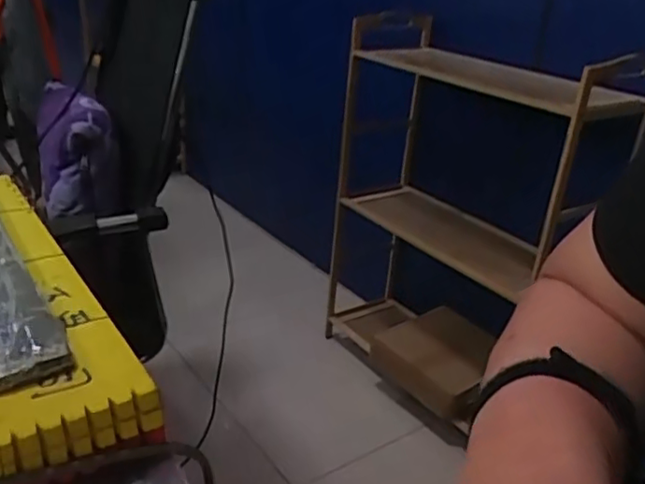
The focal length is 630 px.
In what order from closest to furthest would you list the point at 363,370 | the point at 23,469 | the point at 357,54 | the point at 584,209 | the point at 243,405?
the point at 23,469, the point at 584,209, the point at 357,54, the point at 243,405, the point at 363,370

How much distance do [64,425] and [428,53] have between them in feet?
4.483

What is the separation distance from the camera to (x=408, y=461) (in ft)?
4.816

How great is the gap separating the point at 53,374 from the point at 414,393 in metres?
1.304

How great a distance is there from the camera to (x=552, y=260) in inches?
15.84

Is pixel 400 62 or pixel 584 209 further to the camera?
pixel 400 62

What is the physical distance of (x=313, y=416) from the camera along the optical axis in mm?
1884

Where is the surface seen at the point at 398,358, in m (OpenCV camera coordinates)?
(0.191, 0.292, 1.582)

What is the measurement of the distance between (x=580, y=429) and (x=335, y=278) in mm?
1637

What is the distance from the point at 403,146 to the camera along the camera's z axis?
1739 millimetres

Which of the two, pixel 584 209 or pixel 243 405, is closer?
pixel 584 209

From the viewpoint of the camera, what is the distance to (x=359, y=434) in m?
1.485

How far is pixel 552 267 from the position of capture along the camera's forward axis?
0.403 metres

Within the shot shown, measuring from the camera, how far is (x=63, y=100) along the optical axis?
129.6 centimetres

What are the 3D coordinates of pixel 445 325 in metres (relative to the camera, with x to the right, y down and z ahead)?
(0.319, 0.218, 1.648)

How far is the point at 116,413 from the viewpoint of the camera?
12.03 inches

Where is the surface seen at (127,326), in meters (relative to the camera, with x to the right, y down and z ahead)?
(-0.312, 0.136, 0.997)

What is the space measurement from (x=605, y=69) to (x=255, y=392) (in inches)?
48.06

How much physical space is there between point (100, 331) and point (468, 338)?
4.527ft

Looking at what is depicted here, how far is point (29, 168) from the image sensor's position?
8.838 ft

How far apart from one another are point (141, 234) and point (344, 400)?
3.878 ft

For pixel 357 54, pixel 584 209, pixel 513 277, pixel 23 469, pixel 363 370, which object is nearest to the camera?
pixel 23 469

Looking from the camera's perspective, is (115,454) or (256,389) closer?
(115,454)
